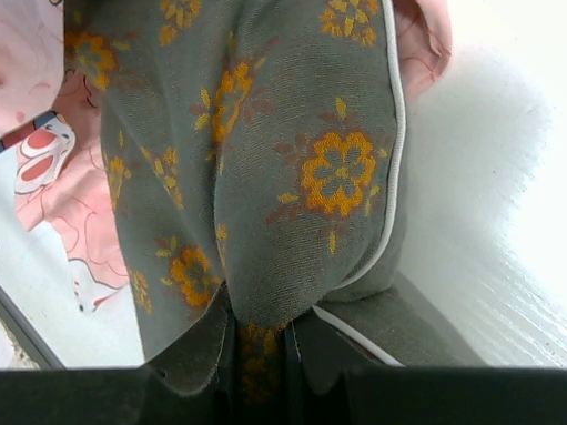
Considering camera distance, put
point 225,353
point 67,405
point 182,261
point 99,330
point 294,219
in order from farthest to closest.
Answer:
point 99,330
point 182,261
point 294,219
point 225,353
point 67,405

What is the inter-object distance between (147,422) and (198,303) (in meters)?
0.12

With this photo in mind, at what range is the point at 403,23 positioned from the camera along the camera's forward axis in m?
0.17

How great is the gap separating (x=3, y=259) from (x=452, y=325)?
29.3cm

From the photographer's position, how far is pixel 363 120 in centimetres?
13.0

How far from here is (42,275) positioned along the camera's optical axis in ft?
0.94

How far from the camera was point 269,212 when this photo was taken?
0.378 ft

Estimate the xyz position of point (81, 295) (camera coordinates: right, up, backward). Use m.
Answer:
(-0.126, -0.052, -0.266)

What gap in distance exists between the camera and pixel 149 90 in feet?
0.51

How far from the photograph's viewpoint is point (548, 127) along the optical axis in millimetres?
167

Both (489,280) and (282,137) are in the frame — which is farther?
(489,280)

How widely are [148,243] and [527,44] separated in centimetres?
16.0

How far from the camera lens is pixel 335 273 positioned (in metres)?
0.12

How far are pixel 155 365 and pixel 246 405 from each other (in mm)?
32

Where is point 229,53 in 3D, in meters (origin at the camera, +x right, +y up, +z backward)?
(-0.017, 0.050, -0.138)

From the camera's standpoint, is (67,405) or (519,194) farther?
(519,194)

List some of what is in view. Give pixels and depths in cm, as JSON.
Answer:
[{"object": "counter", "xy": [510, 167], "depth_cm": 17.3}, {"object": "pillowcase", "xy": [0, 61], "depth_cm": 17.5}, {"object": "pillow", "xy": [272, 144], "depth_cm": 12.0}]

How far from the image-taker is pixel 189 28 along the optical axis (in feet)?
0.47
